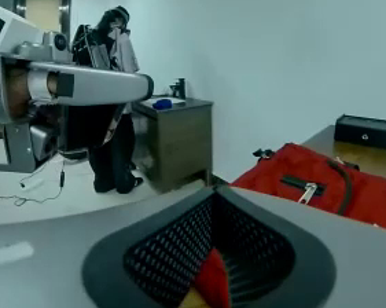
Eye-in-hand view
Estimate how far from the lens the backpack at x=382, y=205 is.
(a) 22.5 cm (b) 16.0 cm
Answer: (a) 22.5 cm
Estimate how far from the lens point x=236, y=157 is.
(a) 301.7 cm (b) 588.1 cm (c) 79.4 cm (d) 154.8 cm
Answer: (d) 154.8 cm
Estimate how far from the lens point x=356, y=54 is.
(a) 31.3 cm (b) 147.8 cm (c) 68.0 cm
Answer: (c) 68.0 cm
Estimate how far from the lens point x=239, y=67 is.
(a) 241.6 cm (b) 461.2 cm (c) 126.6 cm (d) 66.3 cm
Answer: (c) 126.6 cm
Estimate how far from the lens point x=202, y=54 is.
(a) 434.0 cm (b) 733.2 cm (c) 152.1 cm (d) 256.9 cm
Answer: (c) 152.1 cm
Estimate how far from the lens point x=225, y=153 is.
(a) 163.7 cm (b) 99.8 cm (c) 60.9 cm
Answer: (a) 163.7 cm
